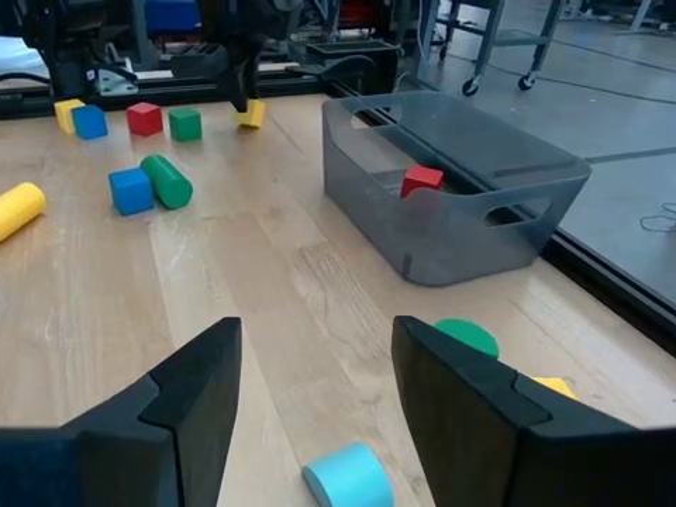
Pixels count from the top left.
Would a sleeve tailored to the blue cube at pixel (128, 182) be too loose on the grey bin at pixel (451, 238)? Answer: no
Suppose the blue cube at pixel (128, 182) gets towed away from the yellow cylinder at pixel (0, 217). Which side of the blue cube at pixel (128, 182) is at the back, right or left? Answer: left
